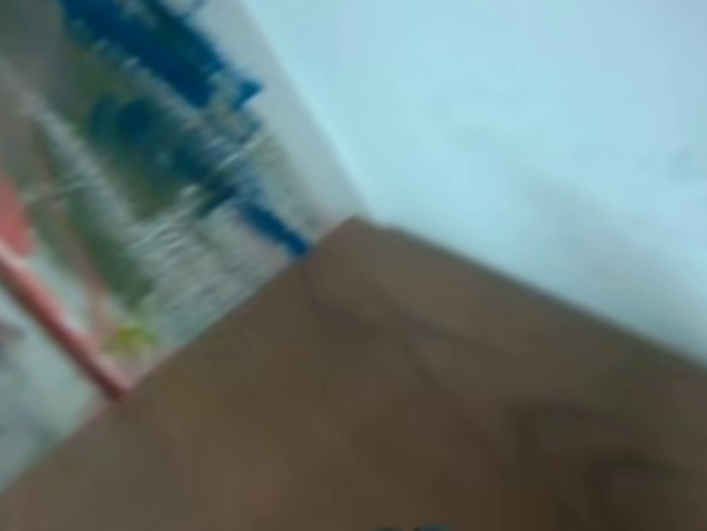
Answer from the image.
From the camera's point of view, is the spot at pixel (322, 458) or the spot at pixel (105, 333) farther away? the spot at pixel (105, 333)
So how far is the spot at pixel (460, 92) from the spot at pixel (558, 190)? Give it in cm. 12.1cm
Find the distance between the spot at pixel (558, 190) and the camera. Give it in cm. 56.5cm
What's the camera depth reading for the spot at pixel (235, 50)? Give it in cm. 93.6cm
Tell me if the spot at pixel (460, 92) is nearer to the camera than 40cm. no
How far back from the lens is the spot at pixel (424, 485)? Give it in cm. 53.8cm
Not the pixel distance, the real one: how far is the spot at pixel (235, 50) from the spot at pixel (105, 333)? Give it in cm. 39.9cm
